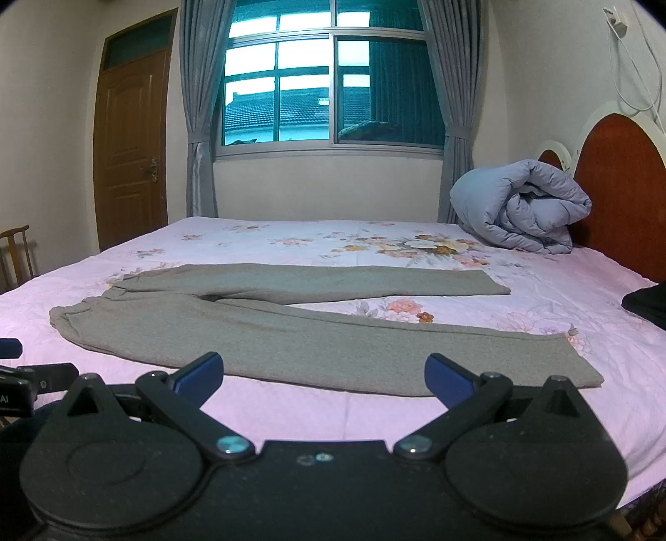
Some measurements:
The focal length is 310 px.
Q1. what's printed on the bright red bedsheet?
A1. flowers, but the sheet is pale pink, not bright red

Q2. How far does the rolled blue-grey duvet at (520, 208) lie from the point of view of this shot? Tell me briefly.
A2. Somewhere near 93.3 cm.

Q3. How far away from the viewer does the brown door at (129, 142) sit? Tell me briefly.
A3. The camera is 192.4 cm from the brown door at (129, 142).

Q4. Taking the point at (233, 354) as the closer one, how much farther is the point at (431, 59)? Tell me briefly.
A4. The point at (431, 59) is farther by 121.5 cm.

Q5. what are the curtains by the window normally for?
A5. blocking light and giving privacy

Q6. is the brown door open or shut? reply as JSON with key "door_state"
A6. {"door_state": "shut"}

